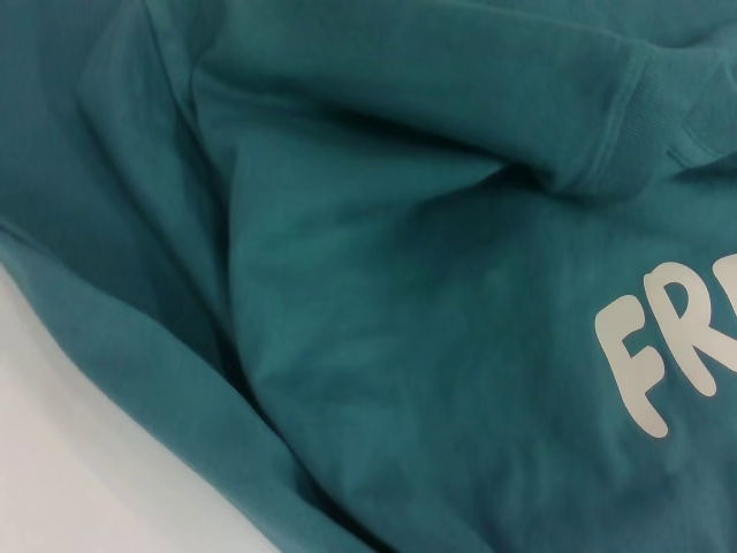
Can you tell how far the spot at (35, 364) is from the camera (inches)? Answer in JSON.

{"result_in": 7.9}

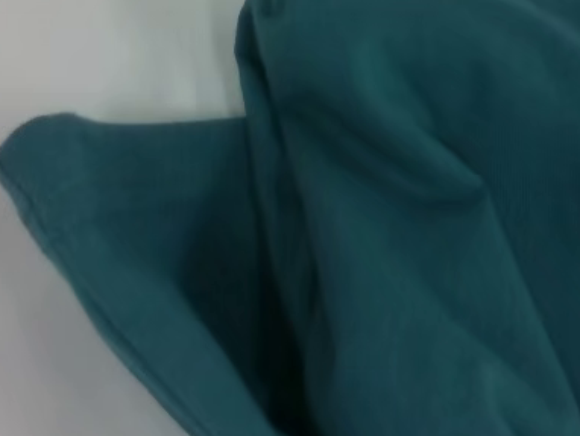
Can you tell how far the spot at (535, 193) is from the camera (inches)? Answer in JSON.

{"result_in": 10.0}

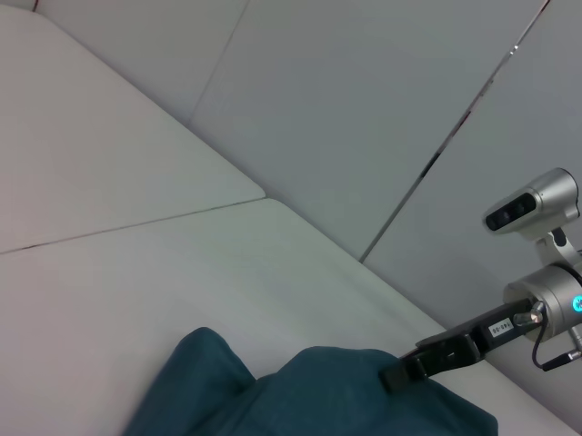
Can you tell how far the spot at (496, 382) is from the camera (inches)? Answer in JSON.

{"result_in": 28.9}

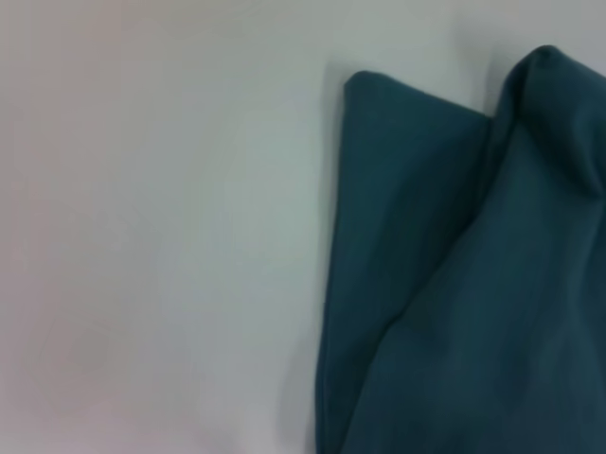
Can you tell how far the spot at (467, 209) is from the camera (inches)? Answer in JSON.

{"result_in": 10.8}

